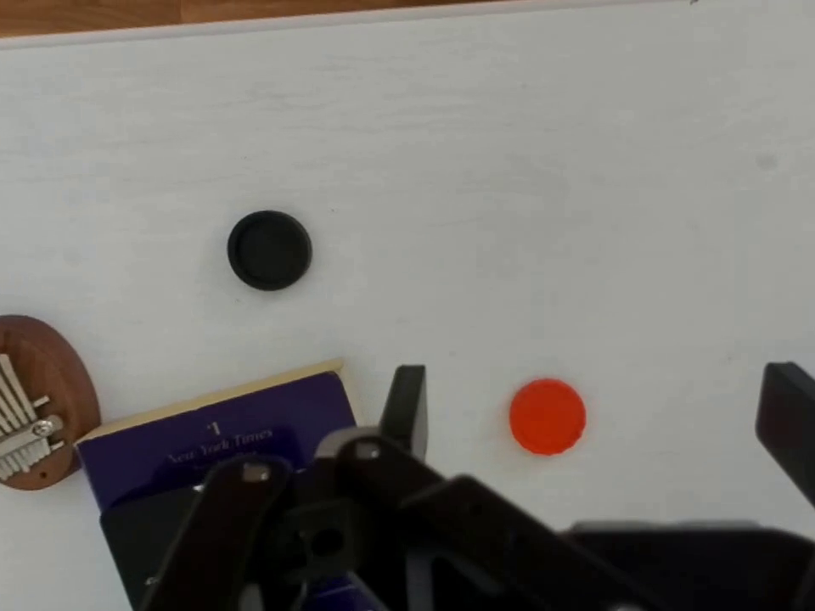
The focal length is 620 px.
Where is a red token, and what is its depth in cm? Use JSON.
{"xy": [548, 417], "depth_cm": 26.0}
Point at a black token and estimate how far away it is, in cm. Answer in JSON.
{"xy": [270, 251], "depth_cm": 24.8}
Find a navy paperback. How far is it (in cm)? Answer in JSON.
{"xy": [221, 432], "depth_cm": 23.0}
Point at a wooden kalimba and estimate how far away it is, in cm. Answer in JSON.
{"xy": [14, 402], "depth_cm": 23.4}
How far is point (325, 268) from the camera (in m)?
0.253
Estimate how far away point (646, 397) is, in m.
0.263
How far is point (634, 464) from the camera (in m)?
0.267
